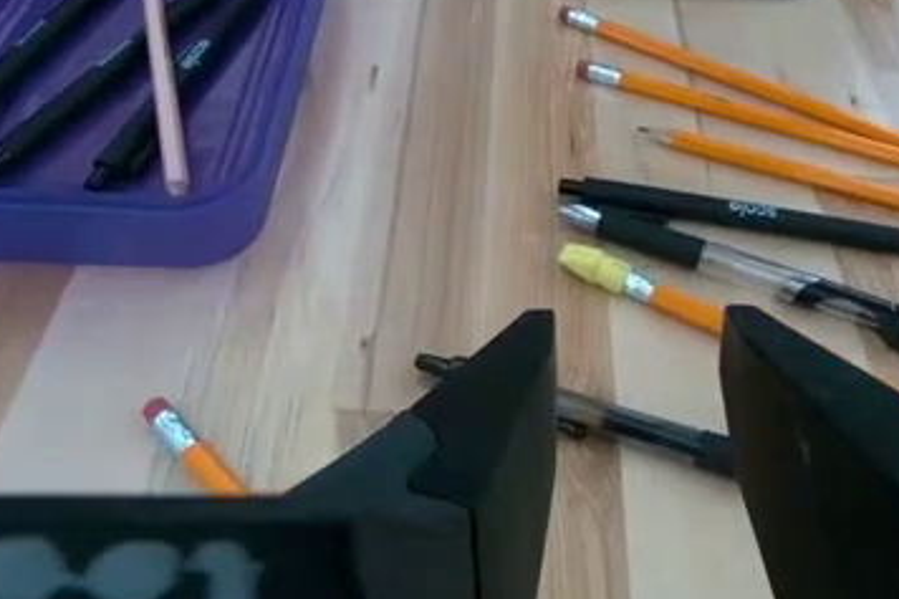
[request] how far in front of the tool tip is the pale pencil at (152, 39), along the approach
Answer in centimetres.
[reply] around 22.5 centimetres
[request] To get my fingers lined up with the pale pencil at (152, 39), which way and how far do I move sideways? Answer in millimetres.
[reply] left by 177 millimetres
